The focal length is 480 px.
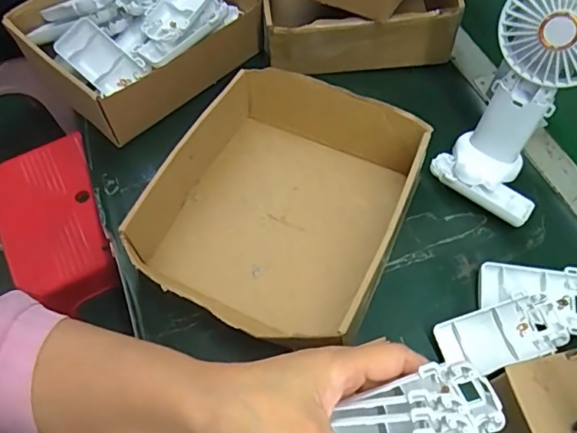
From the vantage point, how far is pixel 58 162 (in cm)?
81.2

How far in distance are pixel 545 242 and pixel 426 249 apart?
10.7 cm

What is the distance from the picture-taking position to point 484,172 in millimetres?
449

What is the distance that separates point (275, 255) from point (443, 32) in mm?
290

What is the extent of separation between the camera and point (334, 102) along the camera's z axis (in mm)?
449

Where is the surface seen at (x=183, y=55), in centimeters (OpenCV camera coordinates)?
(-10.2, -15.6, 46.0)

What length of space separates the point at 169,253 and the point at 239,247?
0.062m

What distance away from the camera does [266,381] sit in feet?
0.844

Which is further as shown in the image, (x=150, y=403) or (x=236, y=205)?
(x=236, y=205)

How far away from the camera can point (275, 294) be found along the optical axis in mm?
407

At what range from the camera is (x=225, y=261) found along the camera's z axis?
1.392ft

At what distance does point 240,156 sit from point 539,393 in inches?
12.65

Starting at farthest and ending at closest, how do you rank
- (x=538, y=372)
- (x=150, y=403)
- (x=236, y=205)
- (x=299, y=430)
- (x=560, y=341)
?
(x=236, y=205)
(x=560, y=341)
(x=538, y=372)
(x=150, y=403)
(x=299, y=430)

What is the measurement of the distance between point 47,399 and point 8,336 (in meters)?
0.049

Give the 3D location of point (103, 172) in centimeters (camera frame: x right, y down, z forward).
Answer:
(-18.4, -4.4, 47.4)

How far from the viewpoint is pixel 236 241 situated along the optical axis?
435 millimetres

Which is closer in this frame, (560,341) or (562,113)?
(560,341)

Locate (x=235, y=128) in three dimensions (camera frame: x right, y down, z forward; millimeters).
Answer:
(-54, -89, 484)

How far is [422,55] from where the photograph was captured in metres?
0.517

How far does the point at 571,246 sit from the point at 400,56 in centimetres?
25.2

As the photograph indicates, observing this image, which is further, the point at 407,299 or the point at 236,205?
the point at 236,205

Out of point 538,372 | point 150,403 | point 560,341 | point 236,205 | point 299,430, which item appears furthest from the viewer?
point 236,205

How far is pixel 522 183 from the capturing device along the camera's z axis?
0.460 metres
